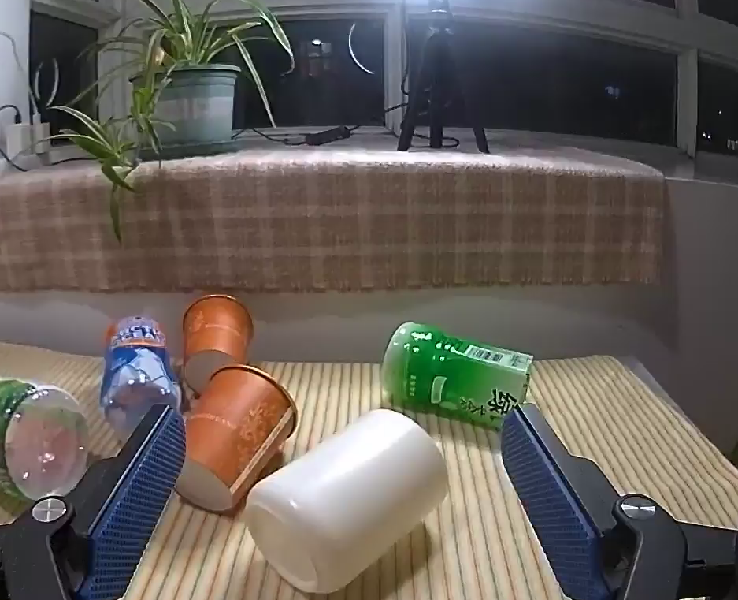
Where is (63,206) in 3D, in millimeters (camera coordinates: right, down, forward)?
(-333, -99, 448)

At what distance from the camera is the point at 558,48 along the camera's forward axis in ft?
3.645

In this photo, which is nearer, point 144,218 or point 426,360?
point 426,360

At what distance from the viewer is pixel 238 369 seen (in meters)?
0.324

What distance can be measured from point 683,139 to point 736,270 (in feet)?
3.035

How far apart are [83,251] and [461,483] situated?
44.6 cm

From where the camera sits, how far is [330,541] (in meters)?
0.203

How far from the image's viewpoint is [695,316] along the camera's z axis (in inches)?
20.79

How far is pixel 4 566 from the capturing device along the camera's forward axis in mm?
53

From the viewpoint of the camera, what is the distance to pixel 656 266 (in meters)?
0.484

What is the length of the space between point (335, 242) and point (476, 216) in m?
0.142

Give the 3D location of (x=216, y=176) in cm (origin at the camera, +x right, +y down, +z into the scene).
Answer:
(-14.8, -12.0, 44.7)

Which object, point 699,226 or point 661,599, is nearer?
point 661,599

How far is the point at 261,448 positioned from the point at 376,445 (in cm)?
8.9

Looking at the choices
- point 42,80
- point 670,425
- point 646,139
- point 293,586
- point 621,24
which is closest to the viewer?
point 293,586

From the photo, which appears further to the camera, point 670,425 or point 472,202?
point 472,202

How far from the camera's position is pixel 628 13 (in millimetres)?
1047

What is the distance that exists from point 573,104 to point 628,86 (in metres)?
0.197

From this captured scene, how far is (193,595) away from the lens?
218mm

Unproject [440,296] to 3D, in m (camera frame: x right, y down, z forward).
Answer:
(0.074, -0.003, 0.501)

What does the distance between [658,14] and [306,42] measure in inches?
40.10

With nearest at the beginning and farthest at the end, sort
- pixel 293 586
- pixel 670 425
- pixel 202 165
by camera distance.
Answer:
pixel 293 586
pixel 670 425
pixel 202 165

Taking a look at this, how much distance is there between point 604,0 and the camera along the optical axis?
1.039 meters
